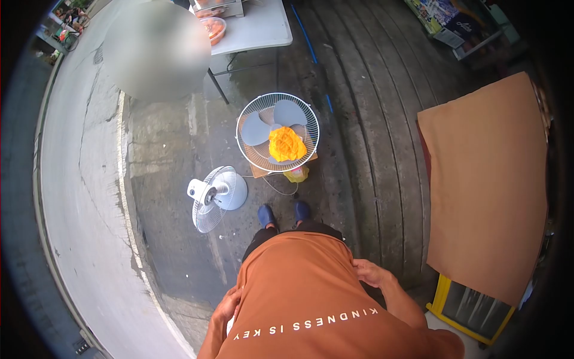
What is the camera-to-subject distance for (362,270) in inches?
17.11

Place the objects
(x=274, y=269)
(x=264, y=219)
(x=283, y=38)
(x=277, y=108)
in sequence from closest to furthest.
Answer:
(x=274, y=269) < (x=283, y=38) < (x=277, y=108) < (x=264, y=219)

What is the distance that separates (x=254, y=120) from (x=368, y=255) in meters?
1.379

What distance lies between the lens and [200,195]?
948mm

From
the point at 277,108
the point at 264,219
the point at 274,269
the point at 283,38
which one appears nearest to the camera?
the point at 274,269

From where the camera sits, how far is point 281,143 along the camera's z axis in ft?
2.971

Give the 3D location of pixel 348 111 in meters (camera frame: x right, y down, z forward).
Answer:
(0.568, -0.537, 1.353)

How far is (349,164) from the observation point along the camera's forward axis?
137.5 centimetres

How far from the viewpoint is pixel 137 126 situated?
154.1 cm

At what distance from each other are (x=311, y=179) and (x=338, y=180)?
0.704 feet

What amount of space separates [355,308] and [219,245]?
1.392 meters

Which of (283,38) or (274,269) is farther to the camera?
(283,38)

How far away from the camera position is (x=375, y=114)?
130.4 cm

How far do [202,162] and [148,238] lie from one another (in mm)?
1065

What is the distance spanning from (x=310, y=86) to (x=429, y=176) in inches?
51.10

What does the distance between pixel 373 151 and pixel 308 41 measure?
1.190 metres

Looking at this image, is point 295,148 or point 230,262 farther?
point 230,262

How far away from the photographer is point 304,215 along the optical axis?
1.391 m

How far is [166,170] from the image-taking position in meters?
1.487

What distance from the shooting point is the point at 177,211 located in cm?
145.8

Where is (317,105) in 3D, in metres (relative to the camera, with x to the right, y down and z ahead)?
(0.315, -0.584, 1.387)

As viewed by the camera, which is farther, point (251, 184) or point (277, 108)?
point (251, 184)

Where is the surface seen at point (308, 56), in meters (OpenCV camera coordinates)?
(0.266, -1.095, 1.388)
